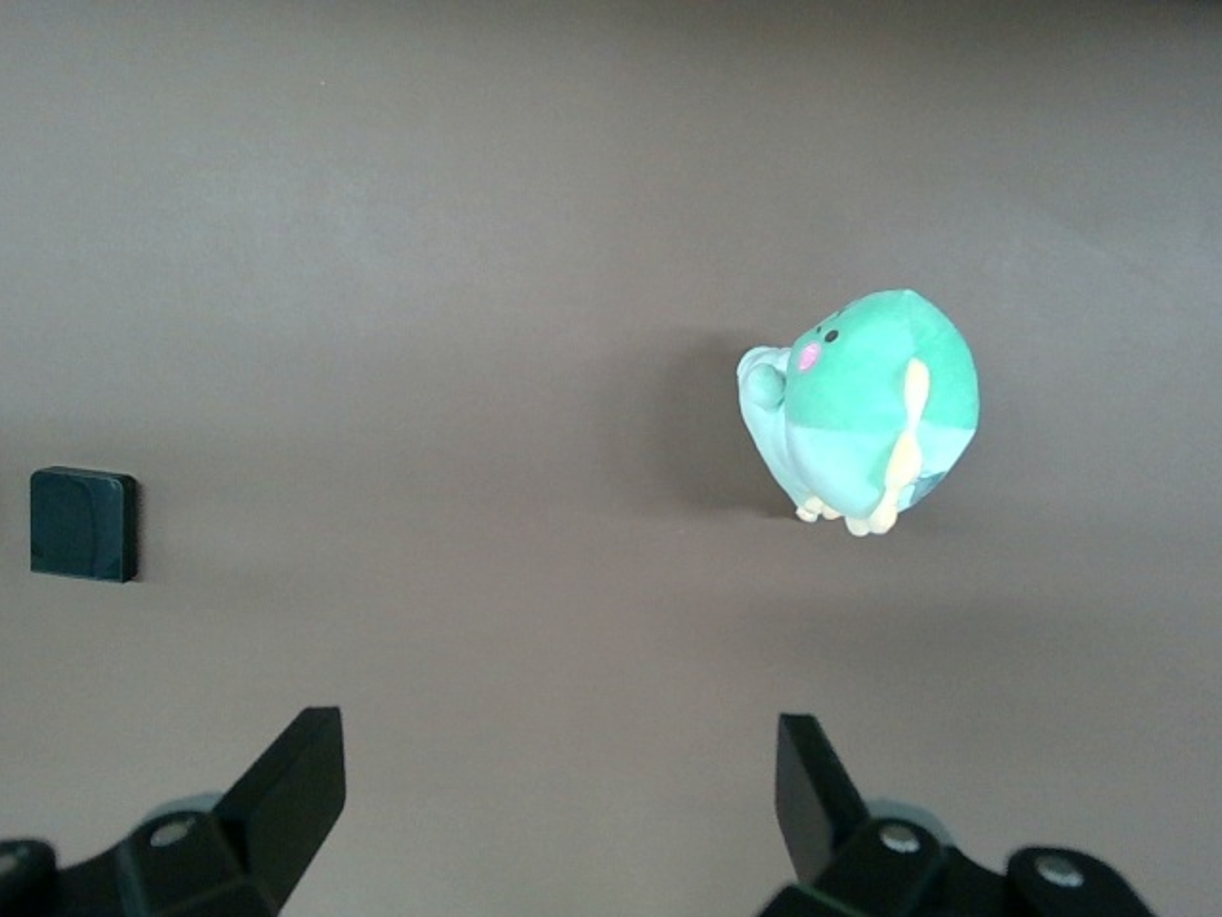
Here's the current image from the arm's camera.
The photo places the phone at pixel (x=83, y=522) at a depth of 56.2 centimetres.
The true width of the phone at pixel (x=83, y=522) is 7.8 centimetres.
